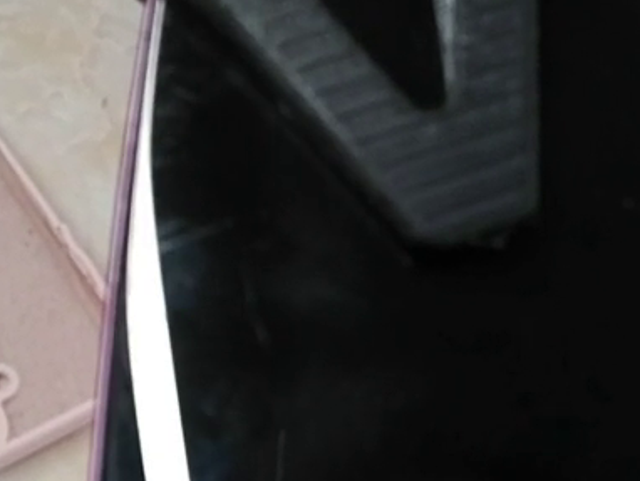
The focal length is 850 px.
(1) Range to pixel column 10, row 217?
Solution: roughly 28.8cm
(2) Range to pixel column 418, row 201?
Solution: roughly 9.4cm
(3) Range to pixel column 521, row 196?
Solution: roughly 9.4cm
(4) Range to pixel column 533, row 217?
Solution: roughly 10.1cm
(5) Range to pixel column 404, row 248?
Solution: roughly 10.4cm
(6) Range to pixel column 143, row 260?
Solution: roughly 10.3cm
